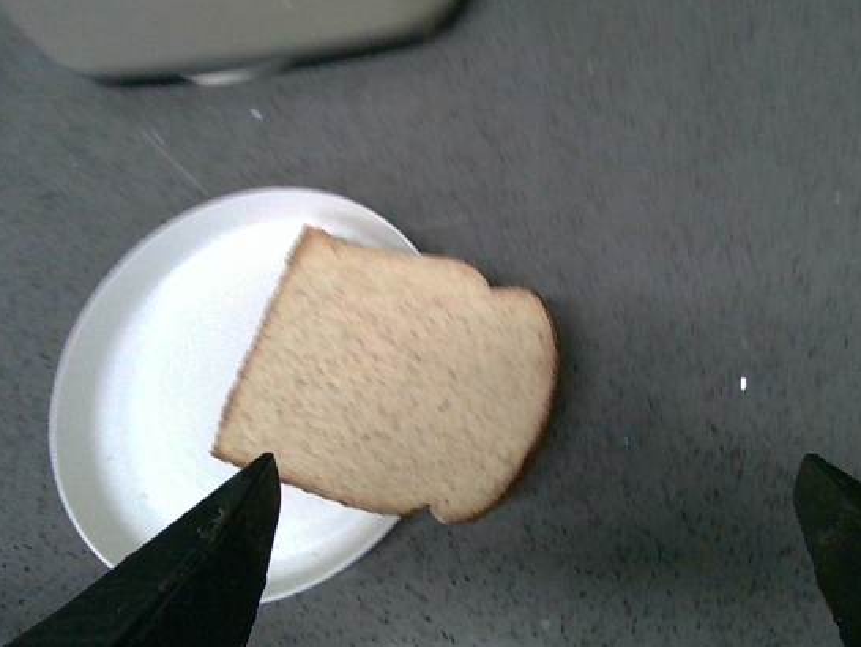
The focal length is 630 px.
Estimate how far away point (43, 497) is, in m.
0.288
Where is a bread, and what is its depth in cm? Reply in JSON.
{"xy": [398, 379], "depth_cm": 25.0}
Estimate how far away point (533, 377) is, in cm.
23.3
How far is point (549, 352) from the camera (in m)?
0.234
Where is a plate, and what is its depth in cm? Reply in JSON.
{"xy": [160, 340], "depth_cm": 30.6}
